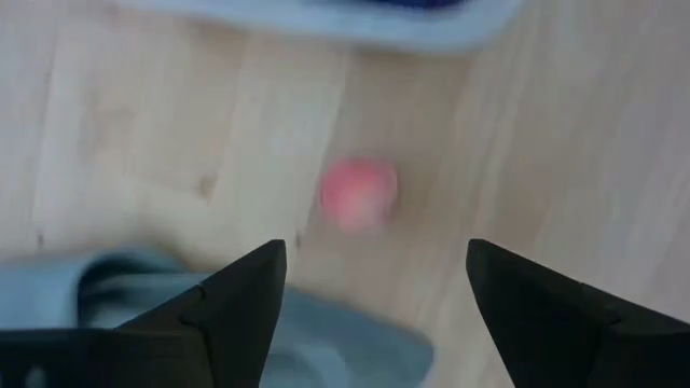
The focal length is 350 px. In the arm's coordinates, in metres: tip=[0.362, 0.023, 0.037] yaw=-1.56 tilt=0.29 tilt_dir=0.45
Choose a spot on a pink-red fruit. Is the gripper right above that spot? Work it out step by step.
Pink-red fruit: pixel (358, 194)
Going straight down, the gripper lands at: (384, 232)
Error right in the picture ≈ -0.010 m
Error up in the picture ≈ 0.017 m
Picture right, in the arm's axes = (cos(yaw), sin(yaw)) = (cos(-1.56), sin(-1.56)) = (0.011, -1.000)
Picture up, in the arm's axes = (-sin(yaw), cos(yaw)) = (1.000, 0.011)
Move = error right × picture right + error up × picture up = -0.010 × (0.011, -1.000) + 0.017 × (1.000, 0.011) = (0.017, 0.010) m
Goal = tip + move = (0.362, 0.023) + (0.017, 0.010) = (0.379, 0.033) m
Distance to move = √(0.017² + 0.010²) = 0.01972 m
Lined up (within 0.02 m)? 0.01972 < 0.02, so yes
